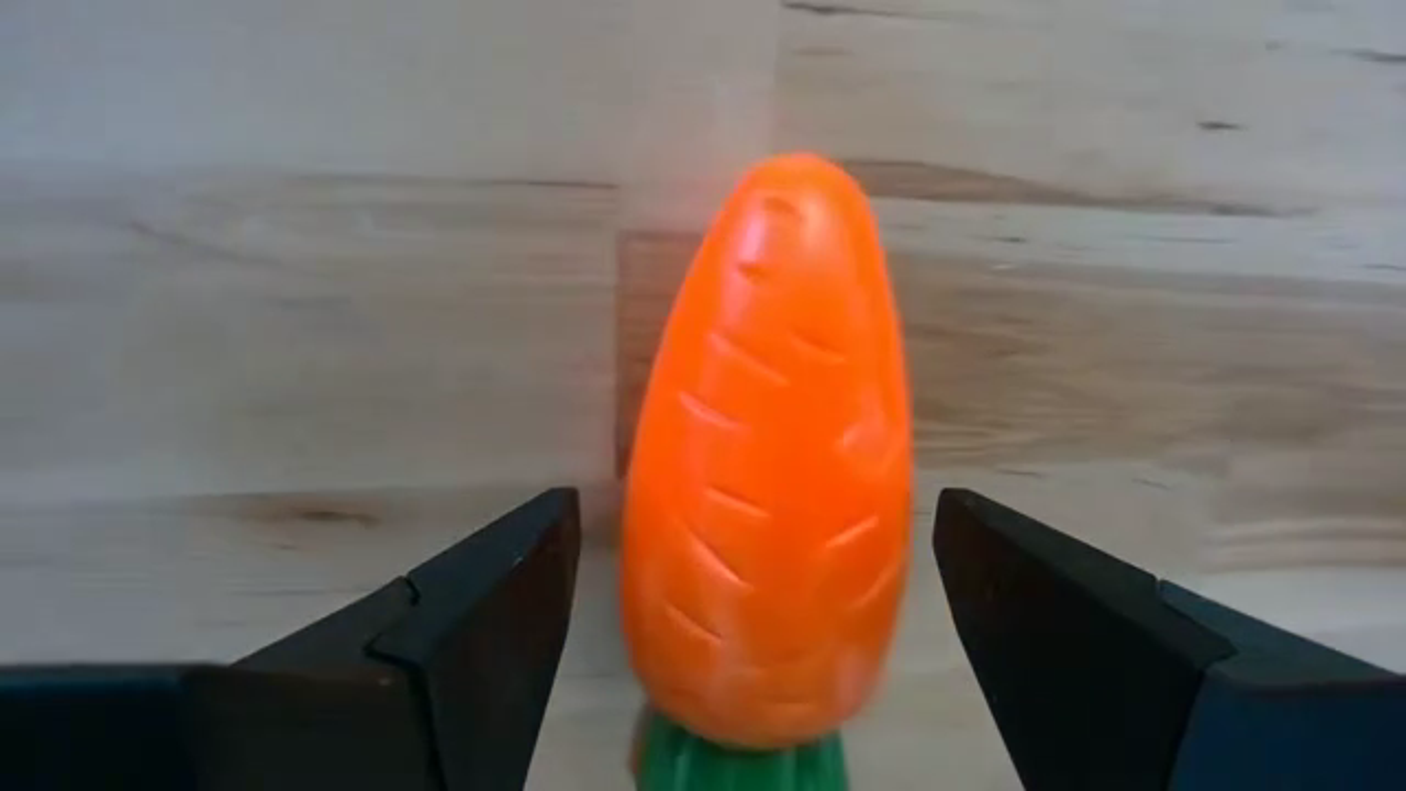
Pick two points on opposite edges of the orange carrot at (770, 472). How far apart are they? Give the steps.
Actual span ≈ 3.4 cm
Edge pixels: (627, 472), (912, 472)
Span in the image = 912 - 627 = 285 px
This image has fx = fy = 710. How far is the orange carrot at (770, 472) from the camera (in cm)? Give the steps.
Depth = focal length · actual span / span in the image = 710 · 3.4 / 285 = 8.5 cm
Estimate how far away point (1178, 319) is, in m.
0.115
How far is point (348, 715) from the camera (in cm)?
4.7
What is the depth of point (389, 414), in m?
0.097
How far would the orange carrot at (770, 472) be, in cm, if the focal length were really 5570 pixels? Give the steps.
Depth = focal length · actual span / span in the image = 5570 · 3.4 / 285 = 66.4 cm
